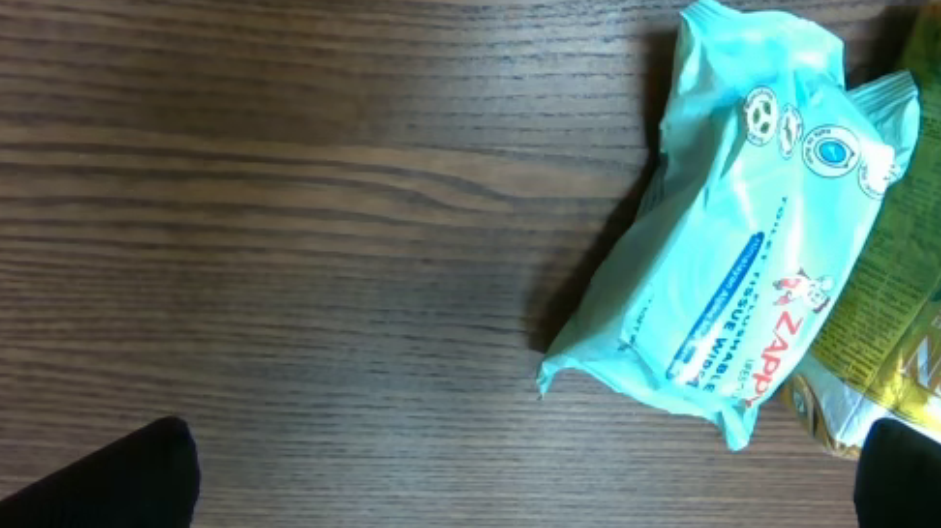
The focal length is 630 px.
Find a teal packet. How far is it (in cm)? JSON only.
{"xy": [787, 149], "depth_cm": 16.0}
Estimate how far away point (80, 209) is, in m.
0.181
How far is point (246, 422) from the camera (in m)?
0.206
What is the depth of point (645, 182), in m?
0.194
